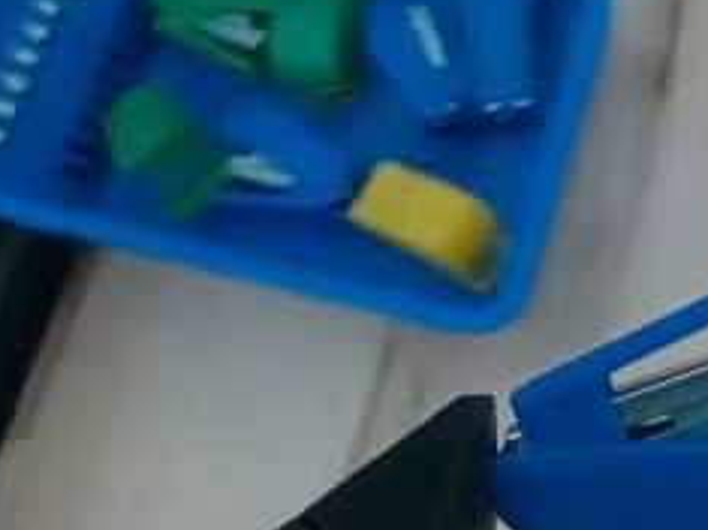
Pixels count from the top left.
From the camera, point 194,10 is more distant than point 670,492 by 19.0 centimetres.
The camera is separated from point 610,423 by 9.6 centimetres.
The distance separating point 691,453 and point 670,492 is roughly 0.5 centimetres.
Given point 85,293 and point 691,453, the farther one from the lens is point 85,293.
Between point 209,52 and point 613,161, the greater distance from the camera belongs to point 209,52.
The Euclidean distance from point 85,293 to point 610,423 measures 21.8 centimetres.
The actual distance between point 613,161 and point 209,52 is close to 11.5 centimetres.
